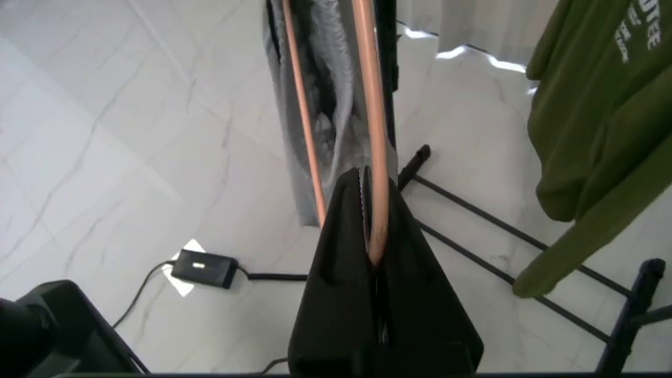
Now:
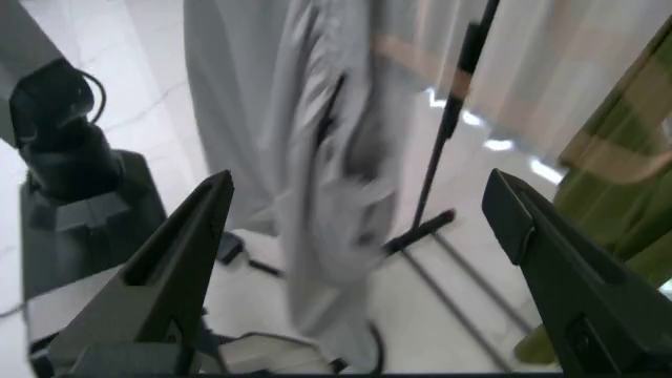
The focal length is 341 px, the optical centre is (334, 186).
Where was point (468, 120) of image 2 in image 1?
[413, 35]
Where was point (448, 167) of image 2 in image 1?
[408, 99]
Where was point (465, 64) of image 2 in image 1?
[382, 13]
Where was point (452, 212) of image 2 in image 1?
[426, 149]
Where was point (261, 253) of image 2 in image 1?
[257, 264]
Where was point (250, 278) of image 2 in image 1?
[256, 292]
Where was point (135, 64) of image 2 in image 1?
[47, 107]
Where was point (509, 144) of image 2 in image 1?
[461, 48]
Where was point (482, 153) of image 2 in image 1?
[437, 70]
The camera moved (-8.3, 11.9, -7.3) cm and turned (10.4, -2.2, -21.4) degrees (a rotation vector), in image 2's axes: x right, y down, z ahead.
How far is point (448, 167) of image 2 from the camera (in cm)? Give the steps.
Match in image 1: (408, 99)
Lens distortion: small
With the camera's turn undone = (408, 99) rotated by (-10.4, 2.2, 21.4) degrees = (435, 195)
Parallax in y = 195 - 167 = 28 px
Pixels from centre = 195 - 186 = 9 px
Depth = (focal length × move down - pixels from centre × move ahead) / parallax = (341 × 11.9 - 9 × (-7.3)) / 28 = (4057.9 - (-65.7)) / 28 = 4123.6 / 28 = 147.3 cm
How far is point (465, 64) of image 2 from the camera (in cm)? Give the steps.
Match in image 1: (382, 13)
Lens distortion: small
With the camera's turn undone = (382, 13) rotated by (-10.4, 2.2, 21.4) degrees = (437, 112)
Parallax in y = 112 - 64 = 48 px
Pixels from centre = 112 - 186 = -74 px
Depth = (focal length × move down - pixels from centre × move ahead) / parallax = (341 × 11.9 - (-74) × (-7.3)) / 48 = (4057.9 - 540.2) / 48 = 3517.7 / 48 = 73.3 cm
